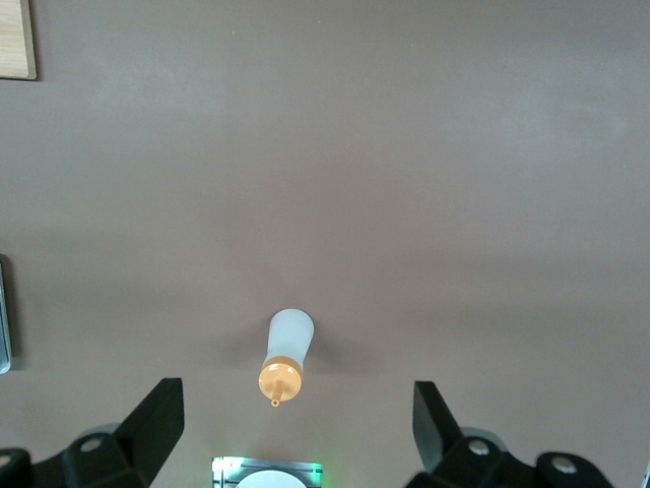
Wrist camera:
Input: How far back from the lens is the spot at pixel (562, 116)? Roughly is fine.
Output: roughly 22 inches
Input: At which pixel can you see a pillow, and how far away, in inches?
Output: No pillow in view, so I can't say.
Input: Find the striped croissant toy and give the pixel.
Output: There isn't a striped croissant toy in this view.
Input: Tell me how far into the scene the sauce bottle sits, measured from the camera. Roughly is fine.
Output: roughly 20 inches
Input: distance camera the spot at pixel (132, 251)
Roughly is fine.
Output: roughly 24 inches
